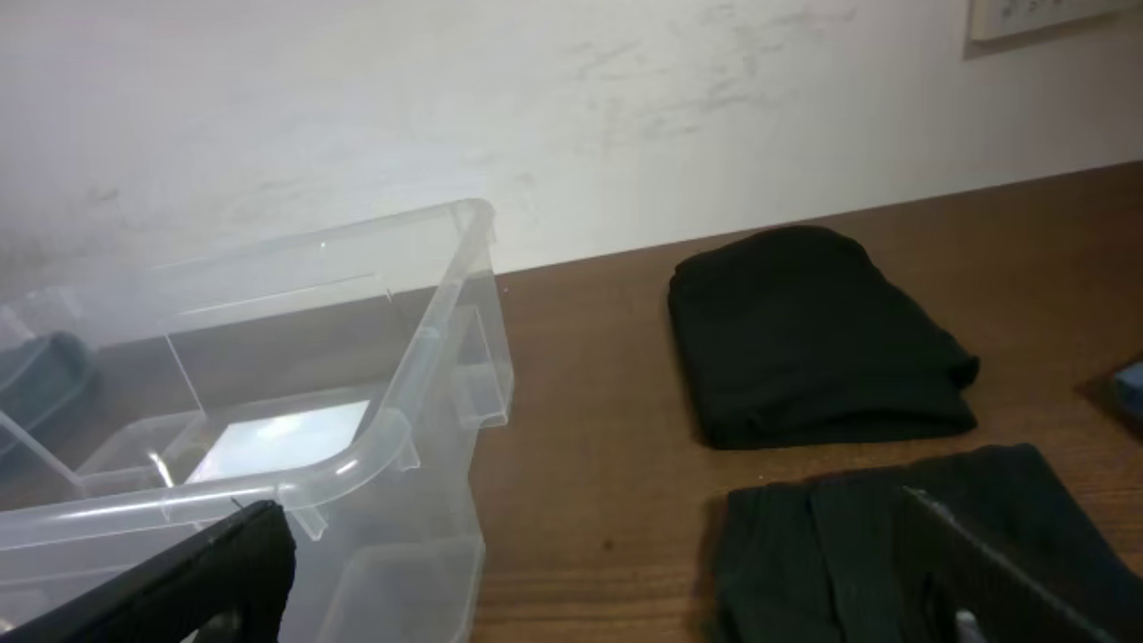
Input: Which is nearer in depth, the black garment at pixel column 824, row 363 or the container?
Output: the black garment
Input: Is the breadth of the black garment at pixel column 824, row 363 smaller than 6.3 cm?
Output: no
